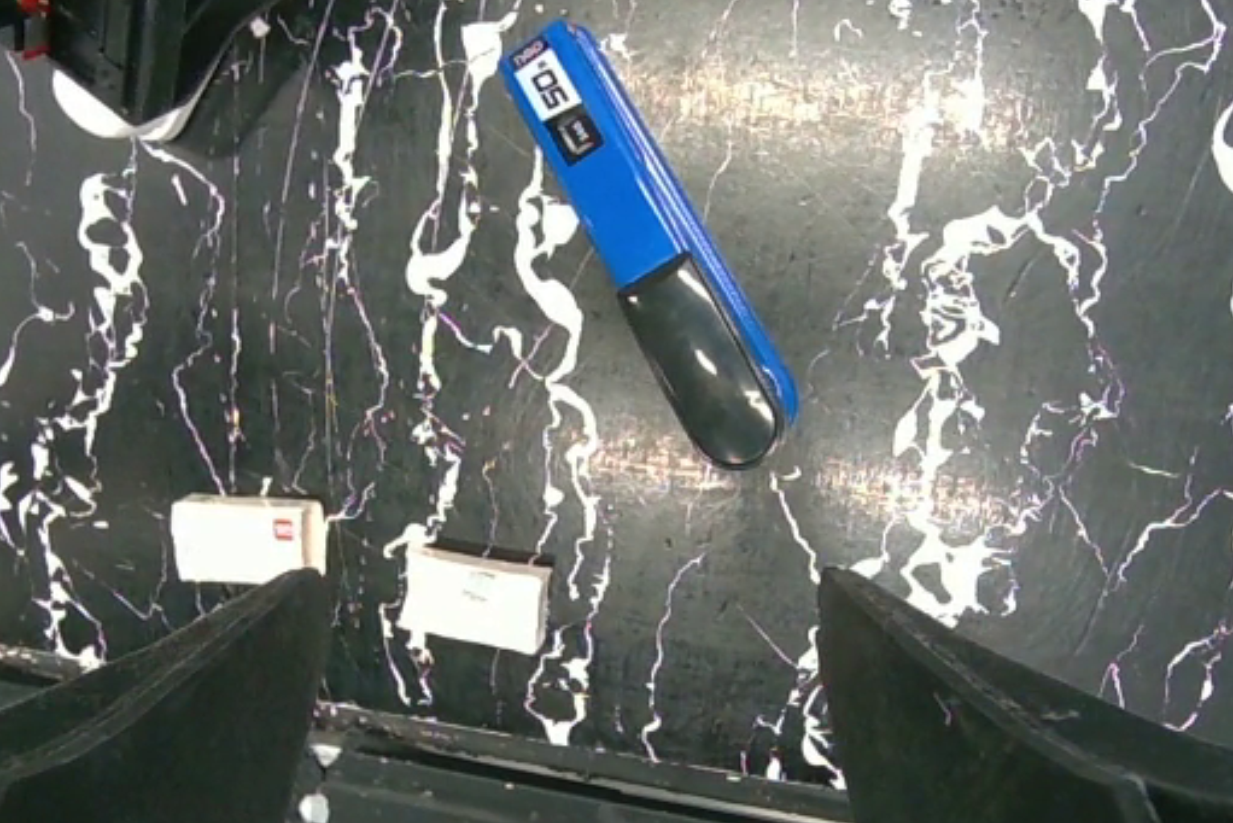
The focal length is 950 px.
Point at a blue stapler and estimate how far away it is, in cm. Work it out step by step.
Pixel: (725, 377)
Edge pixels: (536, 39), (765, 452)
Apparent size = √((765 - 536)² + (452 - 39)²) = 472 px
Real size ≈ 14.0 cm
Distance = focal length × real size / apparent size = 950 × 14.0 / 472 = 28.2 cm
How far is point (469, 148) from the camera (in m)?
0.325
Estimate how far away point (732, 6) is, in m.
0.300
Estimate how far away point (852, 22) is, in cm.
29.5
